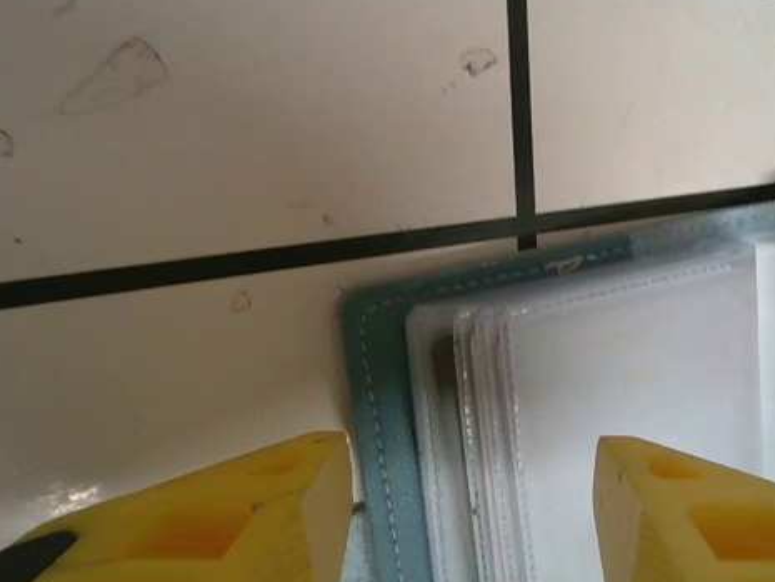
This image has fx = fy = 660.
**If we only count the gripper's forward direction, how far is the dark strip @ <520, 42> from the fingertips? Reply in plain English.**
Only counting the approach direction, the dark strip @ <520, 42> is forward of the fingertip plane by 5.1 cm.

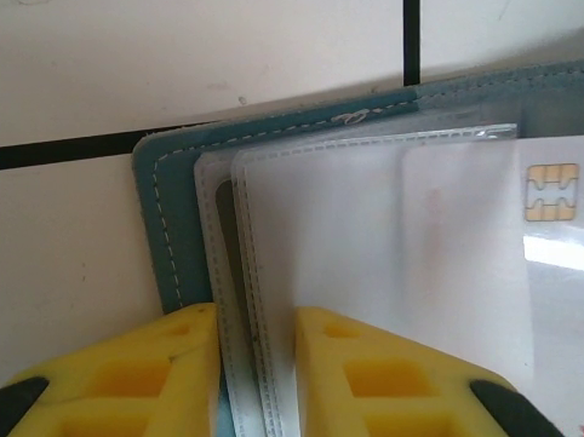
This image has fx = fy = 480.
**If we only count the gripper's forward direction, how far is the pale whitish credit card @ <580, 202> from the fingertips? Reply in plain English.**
Only counting the approach direction, the pale whitish credit card @ <580, 202> is forward of the fingertip plane by 0.9 cm.

